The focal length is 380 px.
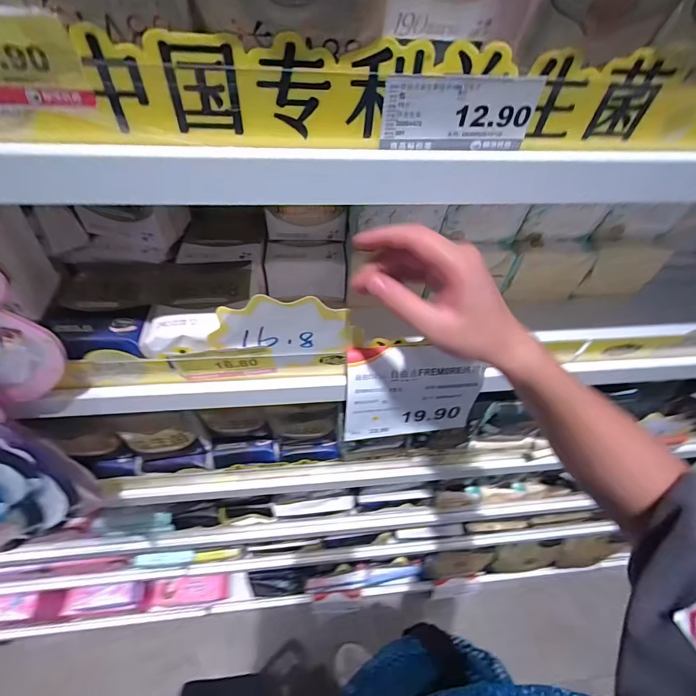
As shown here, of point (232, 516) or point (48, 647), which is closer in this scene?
point (232, 516)

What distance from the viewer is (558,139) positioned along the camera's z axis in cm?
23.6

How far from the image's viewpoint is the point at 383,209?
0.362 meters

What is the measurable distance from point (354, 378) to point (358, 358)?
0.070ft

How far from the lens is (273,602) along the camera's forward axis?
118.7cm

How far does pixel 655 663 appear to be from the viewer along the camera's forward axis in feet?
0.754

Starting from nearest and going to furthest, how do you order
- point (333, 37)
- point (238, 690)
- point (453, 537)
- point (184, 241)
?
1. point (333, 37)
2. point (238, 690)
3. point (184, 241)
4. point (453, 537)

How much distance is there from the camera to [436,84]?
0.204 meters

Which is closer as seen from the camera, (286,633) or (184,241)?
(184,241)

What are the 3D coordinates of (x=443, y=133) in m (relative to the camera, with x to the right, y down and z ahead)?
(0.057, -0.127, 0.224)

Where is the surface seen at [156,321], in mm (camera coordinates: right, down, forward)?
(-175, -24, 346)

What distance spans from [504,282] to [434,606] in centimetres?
126.7

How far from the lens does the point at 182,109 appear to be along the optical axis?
7.90 inches

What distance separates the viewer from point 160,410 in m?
0.429

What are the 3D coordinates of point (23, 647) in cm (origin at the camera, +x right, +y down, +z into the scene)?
(-111.1, 102.7, 129.6)

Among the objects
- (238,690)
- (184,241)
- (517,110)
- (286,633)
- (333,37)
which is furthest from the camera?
(286,633)

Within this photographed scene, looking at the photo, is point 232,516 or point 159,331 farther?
point 232,516

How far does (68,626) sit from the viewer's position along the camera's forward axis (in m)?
1.070

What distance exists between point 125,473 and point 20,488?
165 millimetres

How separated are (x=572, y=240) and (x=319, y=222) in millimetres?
291

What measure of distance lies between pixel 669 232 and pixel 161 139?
53.6 centimetres

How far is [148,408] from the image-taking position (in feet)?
1.379

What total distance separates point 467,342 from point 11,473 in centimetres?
41.7
